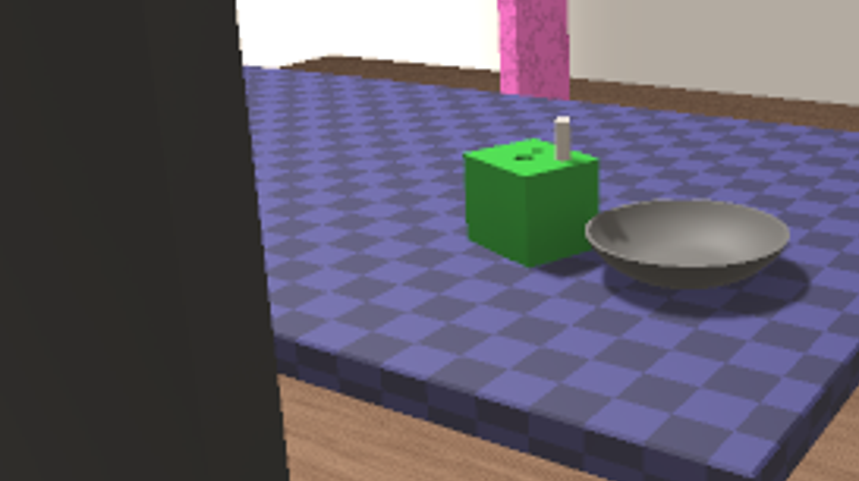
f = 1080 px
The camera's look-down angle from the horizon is 20°.
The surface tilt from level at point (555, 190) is 89°.
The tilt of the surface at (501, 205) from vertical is 0°.
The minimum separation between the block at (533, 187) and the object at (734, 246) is 0.3 inches.
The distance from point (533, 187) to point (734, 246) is 6.0 inches.
